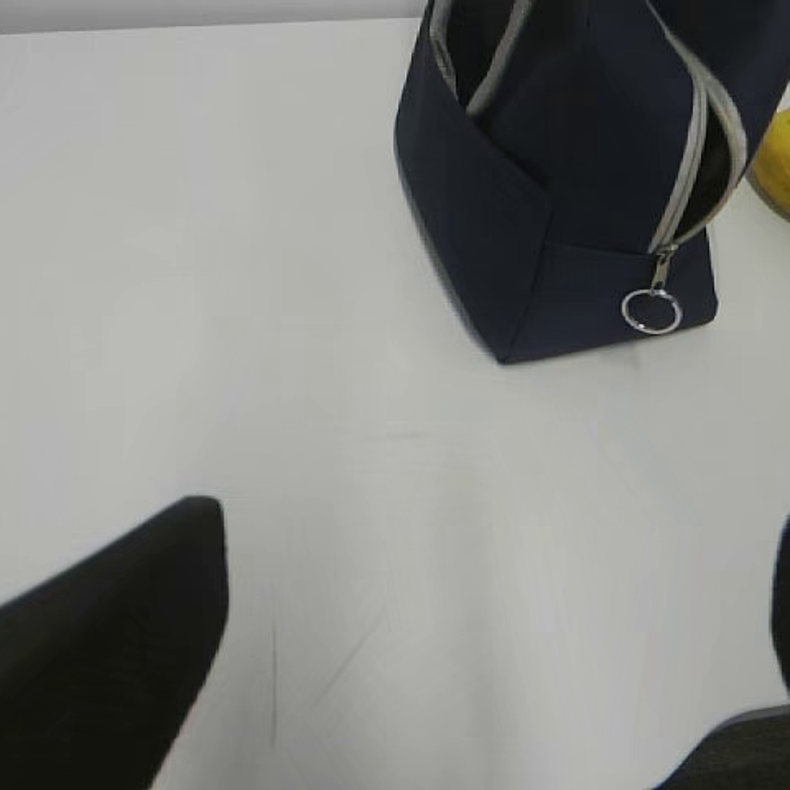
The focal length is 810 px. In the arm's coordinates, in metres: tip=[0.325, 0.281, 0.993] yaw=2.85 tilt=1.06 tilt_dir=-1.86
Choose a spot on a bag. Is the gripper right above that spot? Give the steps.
Bag: pixel (578, 135)
Where the gripper would land: below the picture
Gap right in the picture: about 0.028 m
Gap up in the picture: about 0.200 m
Picture right, in the arm's axes = (cos(yaw), sin(yaw)) = (cos(2.85), sin(2.85)) = (-0.958, 0.287)
Picture up, in the arm's axes = (-sin(yaw), cos(yaw)) = (-0.287, -0.958)
Move = gap right * picture right + gap up * picture up = 0.028 * (-0.958, 0.287) + 0.200 * (-0.287, -0.958) = (-0.084, -0.184) m
Target = tip + move = (0.325, 0.281) + (-0.084, -0.184) = (0.241, 0.097) m
Length of the move = sqrt((-0.084)^2 + (-0.184)^2) = 0.202 m
Lined up (within 0.02 m)? 0.202 >= 0.02, so no
